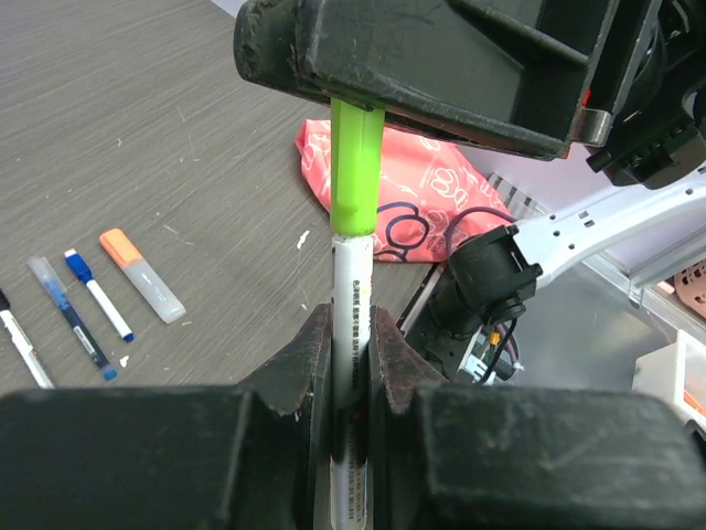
depth to the surface at <82, 327> (cm): 38.8
extra depth of the surface at <218, 131> over the surface at <124, 188> (cm): 9.1
camera-to-surface at <139, 136> distance (cm): 52.9
the surface at <624, 119> depth estimate (cm): 21.8
the surface at <383, 231> vs the surface at <436, 123> farther: surface at <383, 231>
Euclidean distance the surface at <82, 327> to the surface at <139, 136> (cm): 25.8
